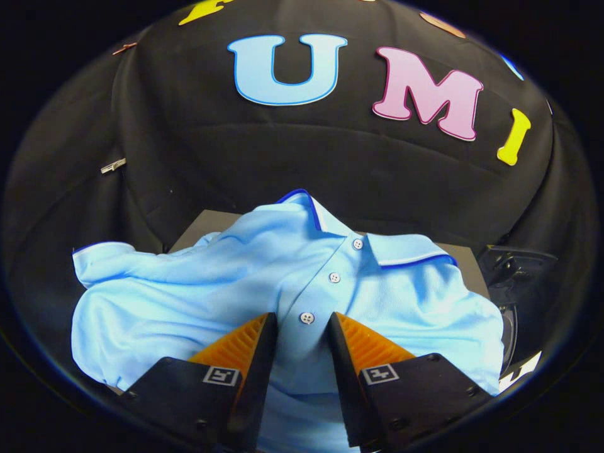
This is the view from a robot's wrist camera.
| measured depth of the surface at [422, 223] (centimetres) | 73.2 |
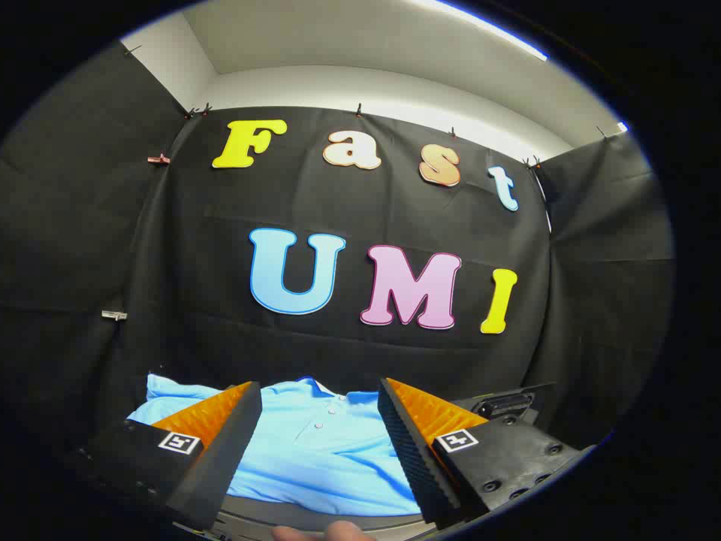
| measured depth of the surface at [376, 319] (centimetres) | 83.8 |
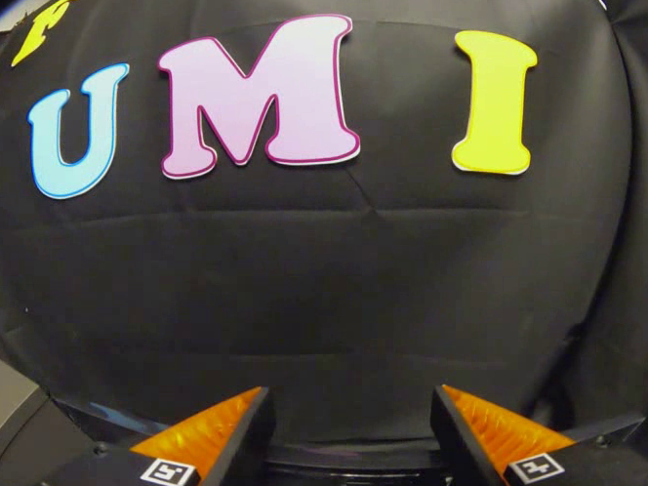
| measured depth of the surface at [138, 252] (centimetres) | 57.6 |
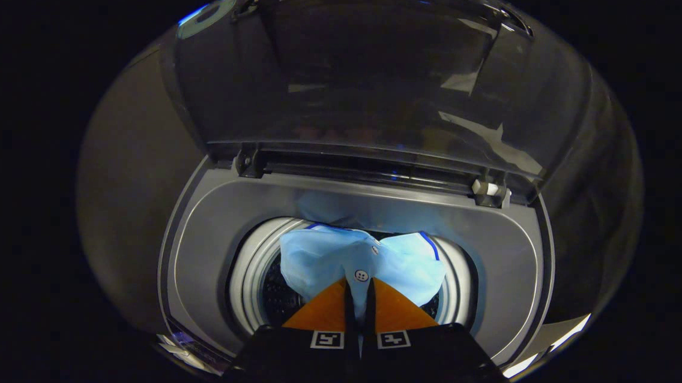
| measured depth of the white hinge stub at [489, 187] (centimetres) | 12.5 |
